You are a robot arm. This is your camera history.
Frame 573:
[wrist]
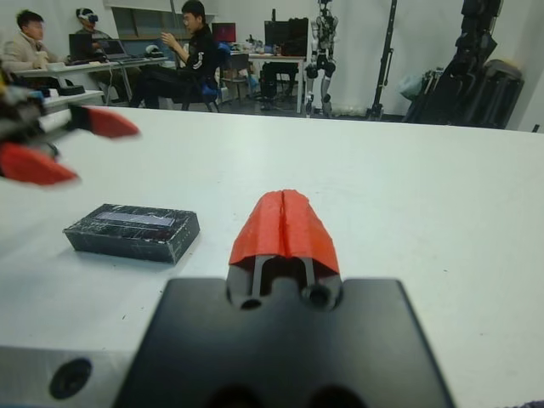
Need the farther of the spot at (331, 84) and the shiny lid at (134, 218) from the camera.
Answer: the spot at (331, 84)
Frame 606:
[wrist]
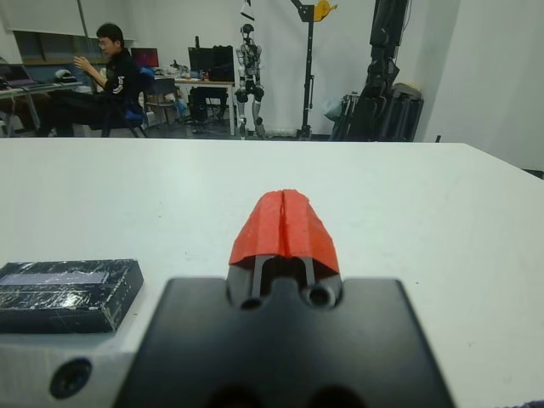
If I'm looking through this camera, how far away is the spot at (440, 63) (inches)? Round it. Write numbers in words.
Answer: ninety-four inches
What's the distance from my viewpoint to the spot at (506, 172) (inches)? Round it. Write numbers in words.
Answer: twenty inches
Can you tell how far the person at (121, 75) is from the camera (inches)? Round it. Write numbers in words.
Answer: eighty-nine inches
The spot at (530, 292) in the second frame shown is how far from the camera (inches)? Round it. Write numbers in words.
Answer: nine inches
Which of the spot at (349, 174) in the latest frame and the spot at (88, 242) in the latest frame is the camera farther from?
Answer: the spot at (349, 174) in the latest frame
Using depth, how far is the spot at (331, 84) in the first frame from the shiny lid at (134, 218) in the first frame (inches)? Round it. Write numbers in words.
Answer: one hundred thirty-eight inches
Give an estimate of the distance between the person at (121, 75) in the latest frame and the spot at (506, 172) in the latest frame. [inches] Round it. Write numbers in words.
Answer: one hundred twelve inches
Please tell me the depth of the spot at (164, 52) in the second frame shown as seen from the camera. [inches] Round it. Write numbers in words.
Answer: one hundred forty-five inches
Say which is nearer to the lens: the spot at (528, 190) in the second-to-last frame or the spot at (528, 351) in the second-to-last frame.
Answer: the spot at (528, 351) in the second-to-last frame
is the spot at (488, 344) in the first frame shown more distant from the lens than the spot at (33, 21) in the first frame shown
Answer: no
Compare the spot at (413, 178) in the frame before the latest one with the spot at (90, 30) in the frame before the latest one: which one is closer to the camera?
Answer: the spot at (413, 178) in the frame before the latest one
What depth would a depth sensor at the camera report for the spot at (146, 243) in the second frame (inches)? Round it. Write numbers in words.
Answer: eleven inches
